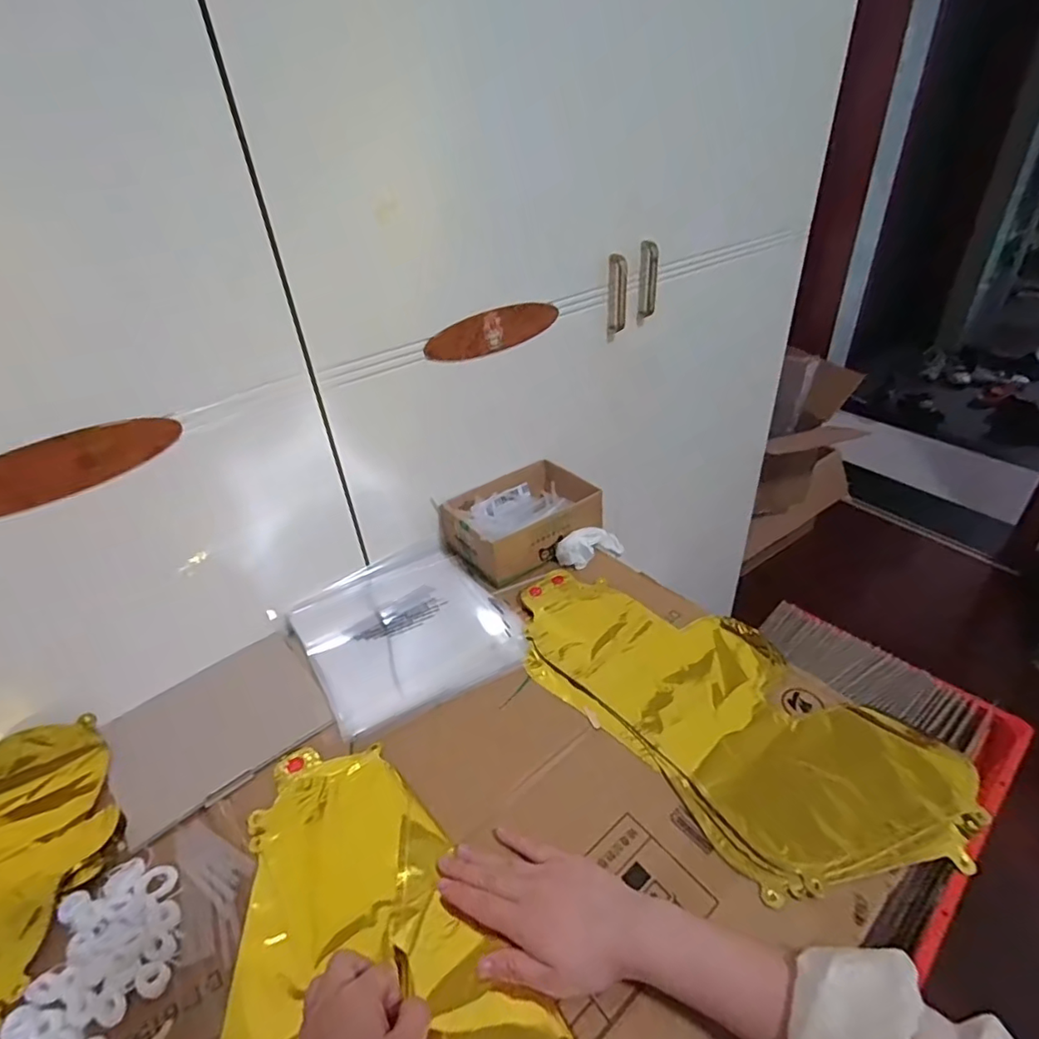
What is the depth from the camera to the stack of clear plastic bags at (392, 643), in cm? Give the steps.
Edges: (328, 703), (520, 617)
Real size across the view ≈ 24.5 cm
Size in pixels = √((520 − 328)² + (703 − 617)²) = 210 px
Focal length ≈ 570 px
Distance from the camera = focal length × real size ÷ size in pixels = 570 × 24.5 ÷ 210 = 66.5 cm
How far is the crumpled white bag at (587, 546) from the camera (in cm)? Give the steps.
Edges: (555, 558), (616, 537)
Real size across the view ≈ 8.6 cm
Size in pixels = √((616 − 555)² + (558 − 537)²) = 65 px
Distance from the camera = focal length × real size ÷ size in pixels = 570 × 8.6 ÷ 65 = 75.4 cm
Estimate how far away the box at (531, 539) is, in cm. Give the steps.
Edges: (453, 554), (600, 488)
Real size across the view ≈ 21.9 cm
Size in pixels = √((600 − 453)² + (554 − 488)²) = 161 px
Distance from the camera = focal length × real size ÷ size in pixels = 570 × 21.9 ÷ 161 = 77.5 cm
